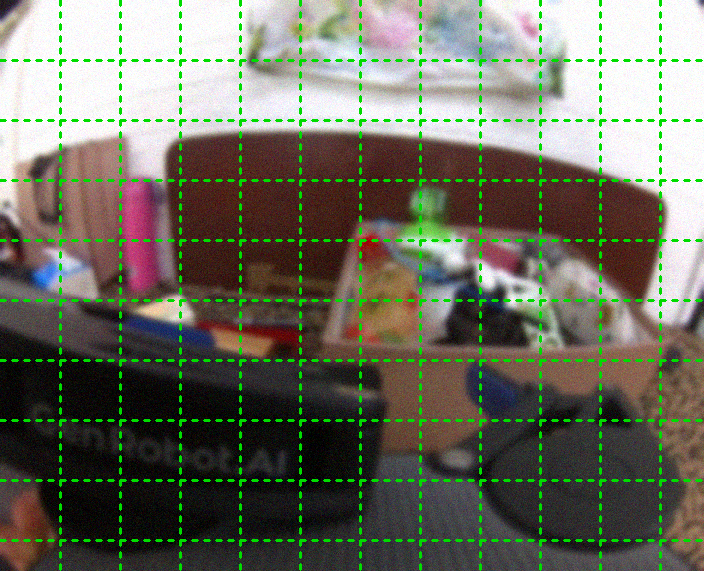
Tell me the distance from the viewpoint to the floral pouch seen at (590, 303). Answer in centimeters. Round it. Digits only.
23
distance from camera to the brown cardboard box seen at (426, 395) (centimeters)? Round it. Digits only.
22
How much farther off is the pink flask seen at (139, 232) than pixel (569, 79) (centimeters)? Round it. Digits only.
11
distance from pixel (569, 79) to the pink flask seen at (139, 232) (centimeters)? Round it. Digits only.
75
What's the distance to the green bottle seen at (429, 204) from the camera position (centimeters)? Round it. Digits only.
36
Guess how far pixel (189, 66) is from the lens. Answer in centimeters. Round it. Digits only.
40
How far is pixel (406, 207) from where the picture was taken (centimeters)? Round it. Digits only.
45
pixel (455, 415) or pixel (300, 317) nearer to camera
pixel (455, 415)
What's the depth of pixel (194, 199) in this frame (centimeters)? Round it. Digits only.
48
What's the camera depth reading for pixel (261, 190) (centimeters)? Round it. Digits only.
46
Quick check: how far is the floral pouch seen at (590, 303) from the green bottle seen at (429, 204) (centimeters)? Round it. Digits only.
20
